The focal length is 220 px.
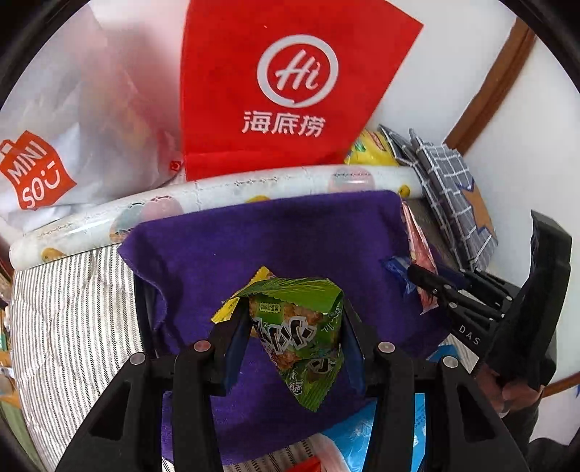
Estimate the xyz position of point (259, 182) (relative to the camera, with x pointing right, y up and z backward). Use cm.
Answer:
(-3.6, 6.6, -22.1)

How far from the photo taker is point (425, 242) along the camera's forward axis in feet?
0.64

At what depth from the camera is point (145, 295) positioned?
0.481 feet

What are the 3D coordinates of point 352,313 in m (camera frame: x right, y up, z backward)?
(0.026, -0.030, -0.095)

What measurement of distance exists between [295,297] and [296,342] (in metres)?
0.02

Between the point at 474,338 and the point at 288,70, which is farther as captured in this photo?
the point at 288,70

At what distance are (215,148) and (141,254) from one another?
0.14 metres

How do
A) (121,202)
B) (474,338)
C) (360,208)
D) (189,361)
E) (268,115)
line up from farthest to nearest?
1. (360,208)
2. (268,115)
3. (121,202)
4. (474,338)
5. (189,361)

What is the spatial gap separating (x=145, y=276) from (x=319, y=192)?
0.20m

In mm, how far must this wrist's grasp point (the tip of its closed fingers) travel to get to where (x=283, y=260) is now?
100

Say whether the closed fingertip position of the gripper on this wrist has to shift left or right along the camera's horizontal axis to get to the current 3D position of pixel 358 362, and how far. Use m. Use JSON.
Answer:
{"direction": "right", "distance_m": 0.023}

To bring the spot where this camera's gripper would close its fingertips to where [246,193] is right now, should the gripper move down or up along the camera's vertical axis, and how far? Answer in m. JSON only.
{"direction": "up", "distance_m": 0.088}

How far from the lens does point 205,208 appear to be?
19.9cm

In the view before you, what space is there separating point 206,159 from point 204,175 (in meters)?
0.02

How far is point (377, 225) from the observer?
0.29 meters

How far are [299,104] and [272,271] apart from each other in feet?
0.58

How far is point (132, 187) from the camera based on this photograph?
18.6 centimetres

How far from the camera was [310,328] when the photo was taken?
0.293 ft

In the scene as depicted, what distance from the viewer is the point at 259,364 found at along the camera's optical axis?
0.17 metres

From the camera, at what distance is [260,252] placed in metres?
0.23

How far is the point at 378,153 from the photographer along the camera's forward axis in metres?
0.35

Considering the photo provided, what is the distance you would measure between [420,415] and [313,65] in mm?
325

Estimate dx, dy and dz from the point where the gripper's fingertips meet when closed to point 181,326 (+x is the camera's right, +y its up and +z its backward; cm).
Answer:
(-9.6, -3.3, -3.4)

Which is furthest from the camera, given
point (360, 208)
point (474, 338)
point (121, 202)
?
point (360, 208)

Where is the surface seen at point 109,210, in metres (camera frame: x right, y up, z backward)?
(-0.177, 0.036, -0.159)

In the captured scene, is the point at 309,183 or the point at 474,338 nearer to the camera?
the point at 474,338
